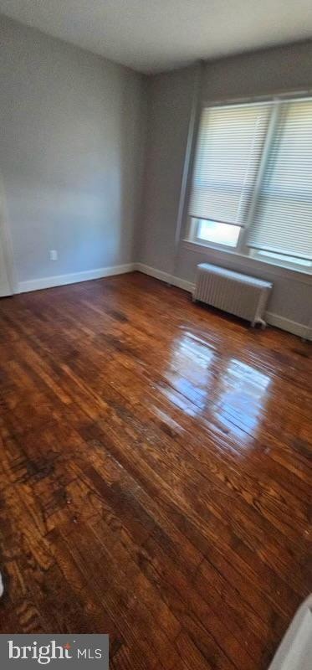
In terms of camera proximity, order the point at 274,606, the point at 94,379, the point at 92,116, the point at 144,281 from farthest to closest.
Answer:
the point at 144,281, the point at 92,116, the point at 94,379, the point at 274,606

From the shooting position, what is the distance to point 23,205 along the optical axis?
3148mm

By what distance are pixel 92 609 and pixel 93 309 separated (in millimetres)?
2586

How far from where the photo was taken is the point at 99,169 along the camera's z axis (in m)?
3.67

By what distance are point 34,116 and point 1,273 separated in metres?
1.61

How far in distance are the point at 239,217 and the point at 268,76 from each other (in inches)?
48.0

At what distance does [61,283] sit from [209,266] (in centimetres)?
190

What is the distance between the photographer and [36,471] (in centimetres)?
146

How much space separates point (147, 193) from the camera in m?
4.23

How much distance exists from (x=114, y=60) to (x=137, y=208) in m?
1.61

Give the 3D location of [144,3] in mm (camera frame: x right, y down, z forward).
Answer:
(-86, -2430, 2156)

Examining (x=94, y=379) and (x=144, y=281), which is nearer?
(x=94, y=379)

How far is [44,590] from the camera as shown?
41.1 inches

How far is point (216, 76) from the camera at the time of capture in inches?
122

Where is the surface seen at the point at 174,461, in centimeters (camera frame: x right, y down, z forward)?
(10, 68, 159)

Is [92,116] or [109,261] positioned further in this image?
[109,261]

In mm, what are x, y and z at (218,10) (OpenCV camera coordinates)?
(462, -2387, 2162)

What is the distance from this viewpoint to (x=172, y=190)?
12.7ft

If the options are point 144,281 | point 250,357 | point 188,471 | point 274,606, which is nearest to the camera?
point 274,606

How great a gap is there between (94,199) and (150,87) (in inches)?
62.1

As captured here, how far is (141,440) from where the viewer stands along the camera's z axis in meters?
1.68

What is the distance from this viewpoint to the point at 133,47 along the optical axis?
114 inches

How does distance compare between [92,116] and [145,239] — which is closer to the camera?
[92,116]
